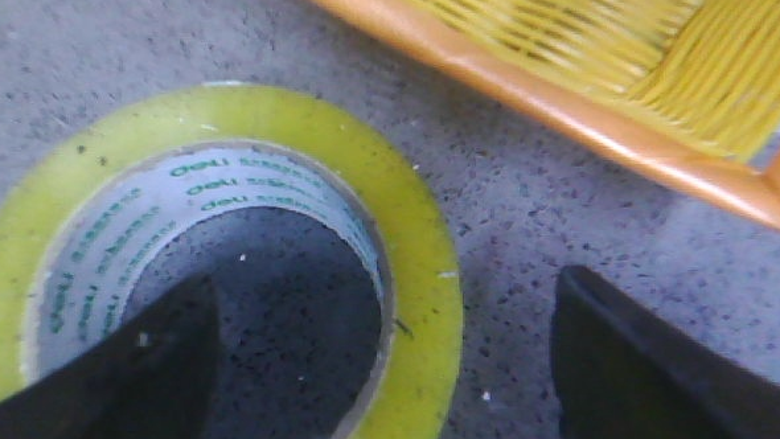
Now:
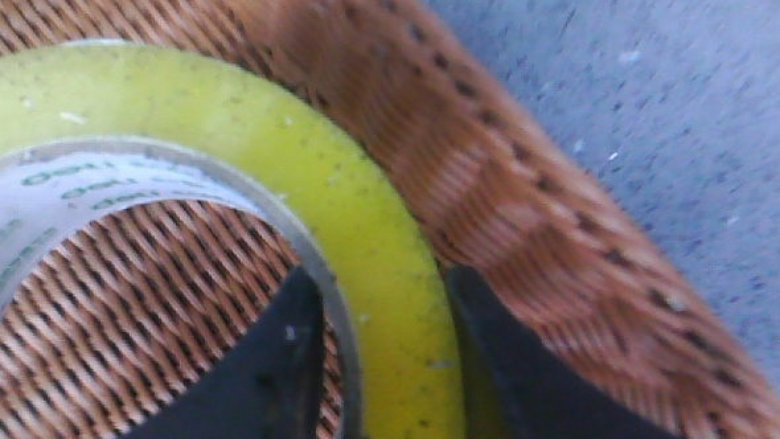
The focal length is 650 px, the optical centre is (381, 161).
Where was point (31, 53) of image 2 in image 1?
moved
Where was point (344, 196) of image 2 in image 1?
moved
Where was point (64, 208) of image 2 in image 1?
moved
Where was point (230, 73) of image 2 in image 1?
moved
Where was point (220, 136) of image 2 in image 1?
moved
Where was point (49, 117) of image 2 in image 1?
moved
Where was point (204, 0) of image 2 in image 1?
out of view
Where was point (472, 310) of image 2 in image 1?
on the gripper
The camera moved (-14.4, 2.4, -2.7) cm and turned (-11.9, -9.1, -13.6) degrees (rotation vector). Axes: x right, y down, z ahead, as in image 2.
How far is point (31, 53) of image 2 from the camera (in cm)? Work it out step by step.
Same point in image 1: it moved, so can't triangulate
Depth by eye ~ 9.5 cm
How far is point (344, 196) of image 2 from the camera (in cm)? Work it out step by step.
Same point in image 1: it moved, so can't triangulate
Depth by eye ~ 9.5 cm
